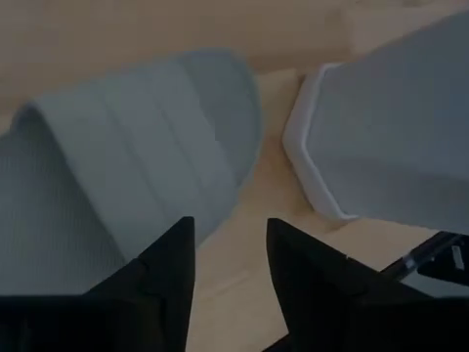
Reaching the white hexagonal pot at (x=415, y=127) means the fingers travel 10 cm right, 3 cm up and 6 cm forward.
